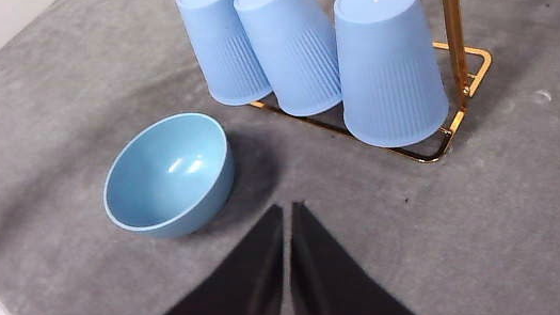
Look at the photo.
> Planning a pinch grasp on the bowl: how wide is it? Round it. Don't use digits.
Twelve centimetres.
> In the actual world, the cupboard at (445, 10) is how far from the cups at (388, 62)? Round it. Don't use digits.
Seven centimetres.
